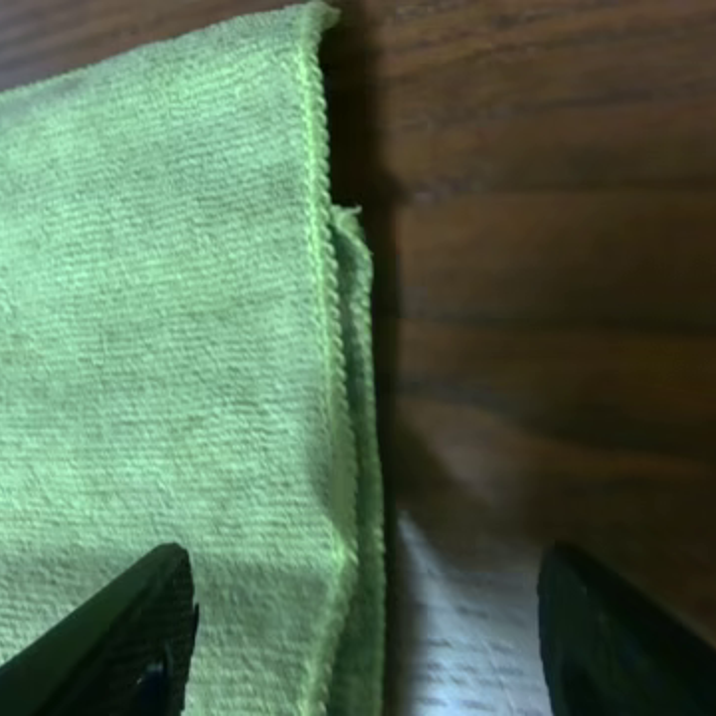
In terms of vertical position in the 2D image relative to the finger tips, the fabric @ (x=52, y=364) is further up.
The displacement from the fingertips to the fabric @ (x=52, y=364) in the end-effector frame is 7 cm left, 1 cm up and 6 cm forward.
